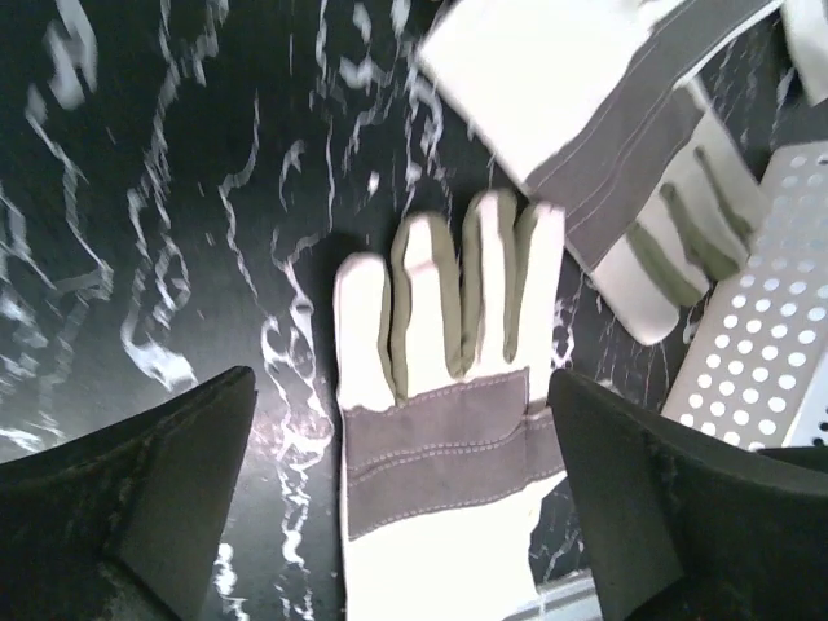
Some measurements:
Is the fabric at (616, 139) on the gripper's right or left side? -> Right.
Could you work out how far sideways the hand must move to line up with the glove at (453, 462), in centimetres? -> Right by 2.8 cm.
Still short of the fabric at (616, 139) after the jaws advance 8 cm straight ahead? True or false? -> True.
